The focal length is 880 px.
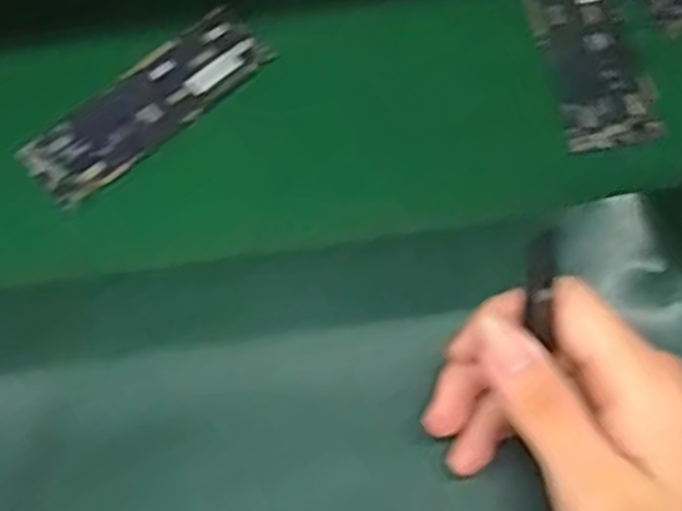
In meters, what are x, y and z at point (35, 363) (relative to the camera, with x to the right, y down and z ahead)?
(-0.128, 0.045, 0.381)

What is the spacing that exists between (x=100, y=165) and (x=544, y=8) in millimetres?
230

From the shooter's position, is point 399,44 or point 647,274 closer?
point 647,274

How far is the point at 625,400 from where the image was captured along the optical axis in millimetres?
278

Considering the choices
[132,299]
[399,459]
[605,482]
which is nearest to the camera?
[605,482]

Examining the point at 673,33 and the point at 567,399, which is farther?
the point at 673,33

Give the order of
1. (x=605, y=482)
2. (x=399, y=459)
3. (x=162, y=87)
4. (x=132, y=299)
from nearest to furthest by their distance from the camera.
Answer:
(x=605, y=482), (x=399, y=459), (x=132, y=299), (x=162, y=87)

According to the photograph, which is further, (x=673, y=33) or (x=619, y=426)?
(x=673, y=33)

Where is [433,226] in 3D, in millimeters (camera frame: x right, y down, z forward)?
(41, -13, 391)

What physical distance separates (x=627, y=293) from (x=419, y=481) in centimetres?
11.8

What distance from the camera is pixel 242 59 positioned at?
0.437 metres

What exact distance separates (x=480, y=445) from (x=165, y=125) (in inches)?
8.51

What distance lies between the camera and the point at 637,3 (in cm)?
42.8

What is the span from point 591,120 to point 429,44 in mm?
90

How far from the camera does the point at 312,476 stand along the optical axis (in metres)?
0.352

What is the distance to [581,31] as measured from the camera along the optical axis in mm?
426

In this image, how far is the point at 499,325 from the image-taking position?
11.49 inches

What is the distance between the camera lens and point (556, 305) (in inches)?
11.44

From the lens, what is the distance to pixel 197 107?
0.430 m

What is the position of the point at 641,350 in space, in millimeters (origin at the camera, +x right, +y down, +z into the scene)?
(98, 31, 284)

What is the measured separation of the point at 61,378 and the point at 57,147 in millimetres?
113

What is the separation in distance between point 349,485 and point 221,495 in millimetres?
52

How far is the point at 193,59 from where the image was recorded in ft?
1.438
